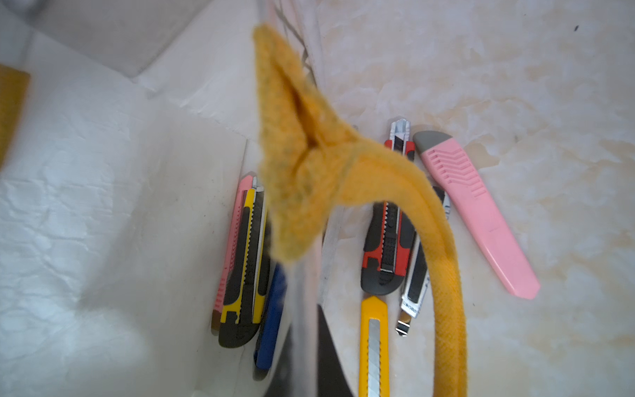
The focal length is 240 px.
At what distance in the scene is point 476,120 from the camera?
24.0 centimetres

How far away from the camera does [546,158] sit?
22.5cm

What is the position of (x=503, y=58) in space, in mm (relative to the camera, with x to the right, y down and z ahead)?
(190, -134, 243)

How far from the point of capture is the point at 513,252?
0.213m

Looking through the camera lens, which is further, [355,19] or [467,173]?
[355,19]

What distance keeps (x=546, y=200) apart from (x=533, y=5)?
189 millimetres

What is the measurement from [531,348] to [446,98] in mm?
221

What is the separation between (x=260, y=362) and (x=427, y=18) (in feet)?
1.242

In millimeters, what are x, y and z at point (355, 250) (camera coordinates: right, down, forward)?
(38, 48, 243)

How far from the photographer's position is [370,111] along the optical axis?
0.260 metres

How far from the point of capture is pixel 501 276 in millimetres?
215

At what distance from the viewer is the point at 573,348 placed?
0.672 ft

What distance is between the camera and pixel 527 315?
21.3 centimetres

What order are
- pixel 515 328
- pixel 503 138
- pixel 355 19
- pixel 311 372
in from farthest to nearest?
1. pixel 355 19
2. pixel 503 138
3. pixel 515 328
4. pixel 311 372

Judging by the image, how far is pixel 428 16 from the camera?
263mm

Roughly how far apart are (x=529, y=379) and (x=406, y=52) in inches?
12.01

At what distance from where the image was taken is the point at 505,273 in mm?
213

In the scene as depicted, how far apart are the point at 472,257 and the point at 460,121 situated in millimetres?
124

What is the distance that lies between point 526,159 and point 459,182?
0.227 feet

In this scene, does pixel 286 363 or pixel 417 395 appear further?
pixel 417 395

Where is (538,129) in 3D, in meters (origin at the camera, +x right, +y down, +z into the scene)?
(0.209, -0.062, 0.230)

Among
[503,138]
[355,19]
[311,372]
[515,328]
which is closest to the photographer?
[311,372]

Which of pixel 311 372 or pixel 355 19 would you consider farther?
pixel 355 19
